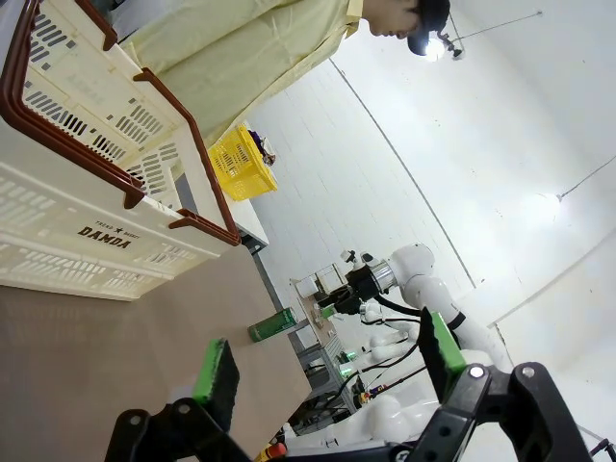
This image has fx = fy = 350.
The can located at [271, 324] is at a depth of 899 millimeters.
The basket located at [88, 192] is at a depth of 230 millimeters.
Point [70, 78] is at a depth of 350 millimeters.
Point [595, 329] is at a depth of 3583 millimeters.
